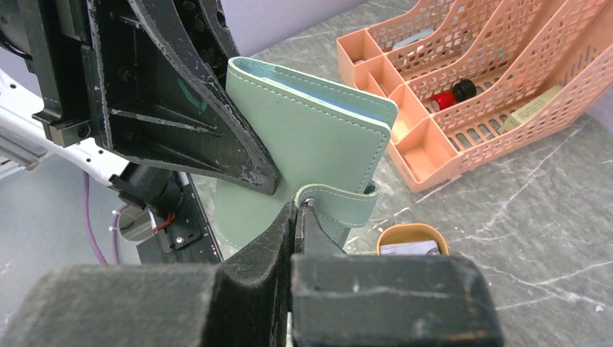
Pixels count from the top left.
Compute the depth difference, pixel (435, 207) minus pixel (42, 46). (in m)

0.413 metres

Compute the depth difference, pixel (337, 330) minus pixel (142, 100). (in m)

-0.115 metres

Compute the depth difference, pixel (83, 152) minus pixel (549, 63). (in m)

-0.104 metres

